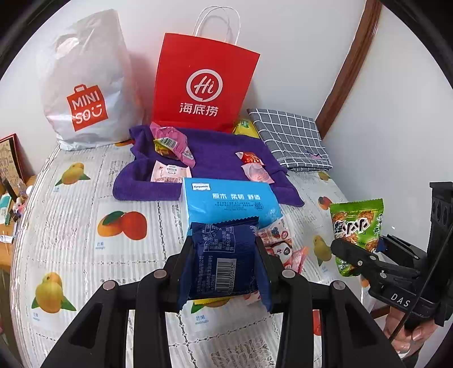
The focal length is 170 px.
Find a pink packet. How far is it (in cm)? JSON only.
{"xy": [173, 144], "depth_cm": 31.9}
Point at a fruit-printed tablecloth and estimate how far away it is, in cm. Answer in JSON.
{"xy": [85, 226], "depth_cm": 20.7}
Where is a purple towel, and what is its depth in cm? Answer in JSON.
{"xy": [215, 164], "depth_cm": 39.6}
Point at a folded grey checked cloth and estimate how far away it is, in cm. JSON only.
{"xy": [294, 139], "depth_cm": 55.6}
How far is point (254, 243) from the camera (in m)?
0.110
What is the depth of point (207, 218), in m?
0.224
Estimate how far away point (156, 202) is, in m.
0.285
